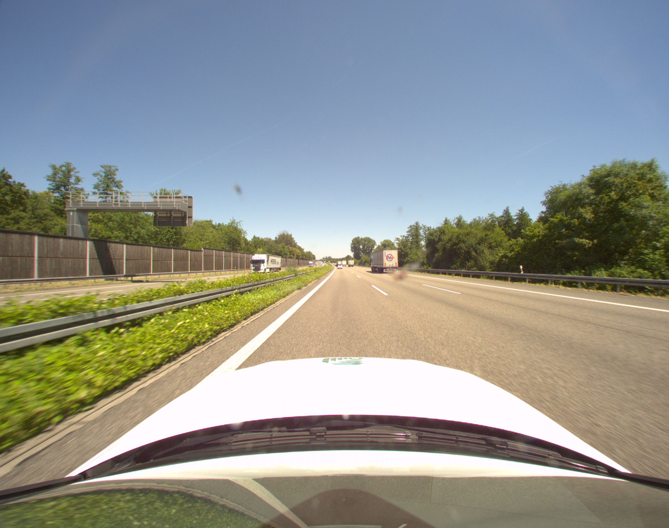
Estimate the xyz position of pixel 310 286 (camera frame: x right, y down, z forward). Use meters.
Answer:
(-2.14, 1.79, 18.93)

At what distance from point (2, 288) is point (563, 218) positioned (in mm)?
42244

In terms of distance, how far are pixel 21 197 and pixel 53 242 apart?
1954cm

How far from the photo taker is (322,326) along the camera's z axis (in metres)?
6.23

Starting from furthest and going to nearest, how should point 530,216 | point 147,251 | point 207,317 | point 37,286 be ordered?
1. point 530,216
2. point 147,251
3. point 37,286
4. point 207,317

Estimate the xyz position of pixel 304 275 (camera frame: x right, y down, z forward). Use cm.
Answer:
(-372, 136, 2695)

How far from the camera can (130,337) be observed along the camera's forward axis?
430cm

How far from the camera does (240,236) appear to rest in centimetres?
6339

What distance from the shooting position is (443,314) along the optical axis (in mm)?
7564

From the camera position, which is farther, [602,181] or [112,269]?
[112,269]

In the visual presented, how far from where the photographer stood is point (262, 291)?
11.8 metres

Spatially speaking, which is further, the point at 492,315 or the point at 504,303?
the point at 504,303

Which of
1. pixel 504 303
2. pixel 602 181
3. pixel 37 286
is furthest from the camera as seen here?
pixel 37 286

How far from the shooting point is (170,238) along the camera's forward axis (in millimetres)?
38474

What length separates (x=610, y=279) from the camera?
12.4 metres

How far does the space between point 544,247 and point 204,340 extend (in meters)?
25.5

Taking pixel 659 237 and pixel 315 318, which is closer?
pixel 315 318

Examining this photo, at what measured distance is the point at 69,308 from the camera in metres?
3.84

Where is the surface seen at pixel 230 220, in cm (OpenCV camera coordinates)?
(-2615, -994, 6033)

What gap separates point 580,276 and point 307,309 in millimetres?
15483

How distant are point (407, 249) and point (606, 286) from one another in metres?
49.8

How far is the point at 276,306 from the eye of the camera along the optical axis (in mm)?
9564

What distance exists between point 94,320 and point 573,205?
26909mm
